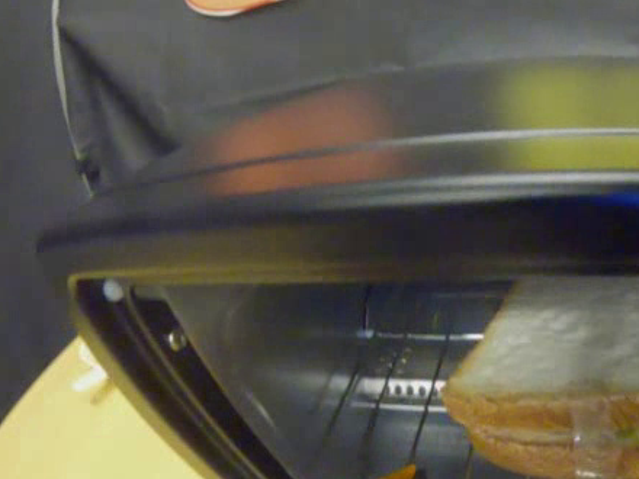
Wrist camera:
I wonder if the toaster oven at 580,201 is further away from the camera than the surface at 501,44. no
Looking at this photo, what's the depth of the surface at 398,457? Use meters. 0.200 meters
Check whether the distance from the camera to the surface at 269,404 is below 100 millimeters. no
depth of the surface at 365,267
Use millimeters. 74 millimeters
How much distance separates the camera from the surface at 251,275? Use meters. 0.087 meters
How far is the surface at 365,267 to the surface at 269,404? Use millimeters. 111 millimeters
